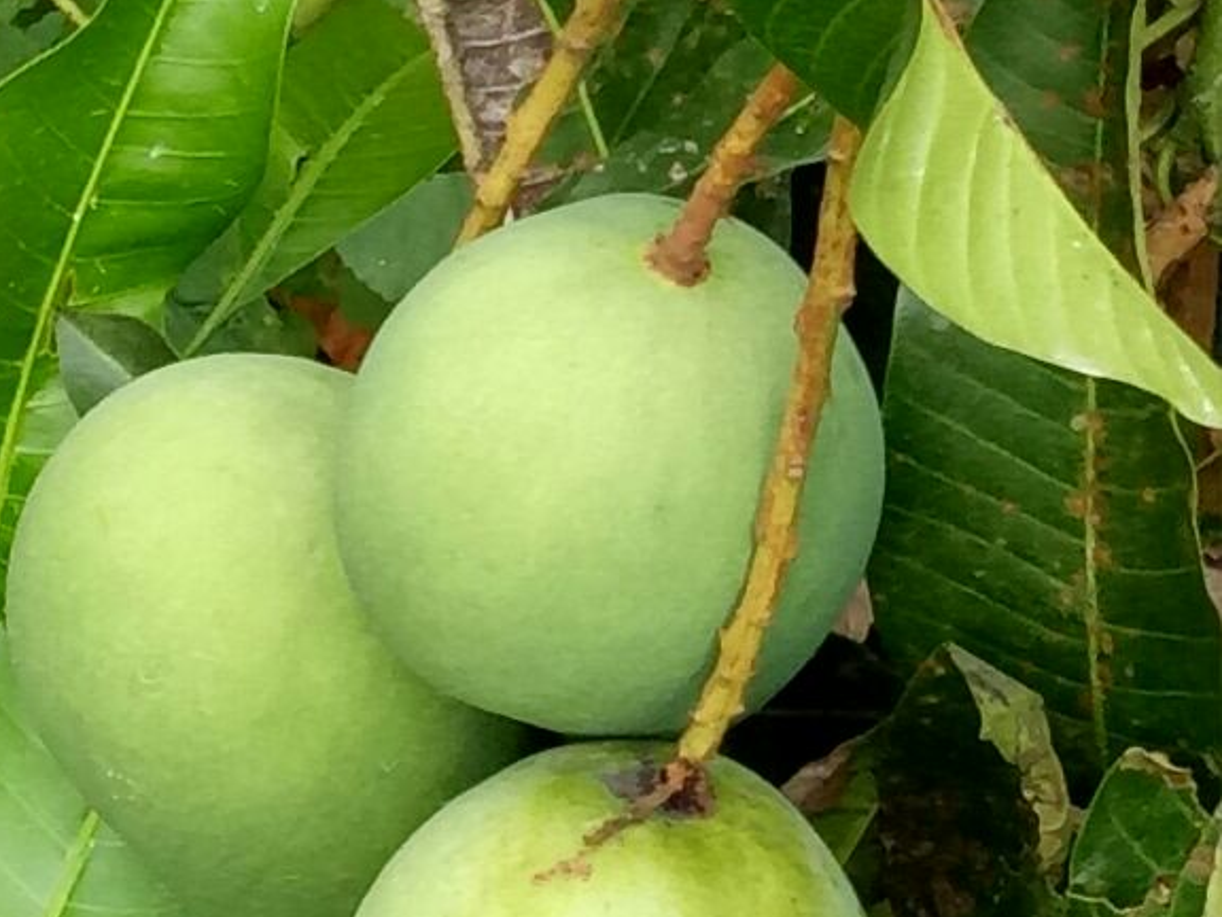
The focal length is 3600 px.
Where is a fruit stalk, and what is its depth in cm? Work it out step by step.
Pixel: (779, 474)
Opposite edges: (679, 797), (858, 134)
Apparent size = sqrt((858 - 679)^2 + (797 - 134)^2) = 687 px
True size ≈ 9.3 cm
Depth = focal length * true size / apparent size = 3600 * 9.3 / 687 = 48.7 cm
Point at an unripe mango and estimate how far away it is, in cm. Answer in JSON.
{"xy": [228, 659], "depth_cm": 54.0}
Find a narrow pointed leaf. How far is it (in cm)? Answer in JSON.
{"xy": [107, 160], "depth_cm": 61.2}
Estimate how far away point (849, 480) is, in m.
0.523
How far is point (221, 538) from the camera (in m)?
0.545
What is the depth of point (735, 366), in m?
0.505
